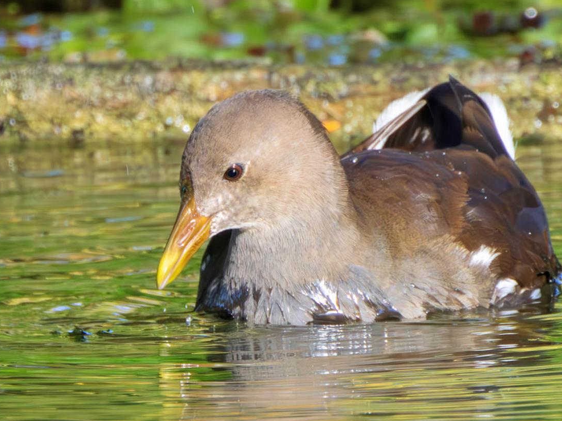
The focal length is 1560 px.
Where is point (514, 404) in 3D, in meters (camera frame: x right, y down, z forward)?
(0.53, 0.44, 3.50)

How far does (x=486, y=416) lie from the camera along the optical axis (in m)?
3.40

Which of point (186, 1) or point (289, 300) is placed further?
point (186, 1)

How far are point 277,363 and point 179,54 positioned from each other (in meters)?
4.80

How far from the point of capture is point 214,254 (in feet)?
16.3

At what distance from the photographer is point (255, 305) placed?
4.58m

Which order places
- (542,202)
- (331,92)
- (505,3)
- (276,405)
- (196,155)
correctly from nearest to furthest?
(276,405) → (196,155) → (542,202) → (331,92) → (505,3)

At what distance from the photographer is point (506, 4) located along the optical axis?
1031cm

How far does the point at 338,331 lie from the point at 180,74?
3173 mm

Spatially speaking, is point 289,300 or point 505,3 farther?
point 505,3

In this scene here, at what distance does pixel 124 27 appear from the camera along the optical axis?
31.9 feet

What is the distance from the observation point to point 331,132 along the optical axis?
23.9 ft

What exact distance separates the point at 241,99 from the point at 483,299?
0.98m

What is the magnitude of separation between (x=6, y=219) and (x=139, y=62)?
6.30 ft

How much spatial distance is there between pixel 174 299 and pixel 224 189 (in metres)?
0.70

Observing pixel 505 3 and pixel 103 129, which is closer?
pixel 103 129

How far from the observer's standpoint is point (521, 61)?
740cm

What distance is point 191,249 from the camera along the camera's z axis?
4497 millimetres

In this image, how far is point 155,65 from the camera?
24.8ft

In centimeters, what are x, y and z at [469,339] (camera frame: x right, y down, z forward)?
(52, 36, 430)

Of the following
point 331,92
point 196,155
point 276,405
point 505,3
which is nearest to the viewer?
point 276,405

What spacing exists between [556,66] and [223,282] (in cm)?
316

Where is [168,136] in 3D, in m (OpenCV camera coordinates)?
(-0.54, -0.35, 7.49)
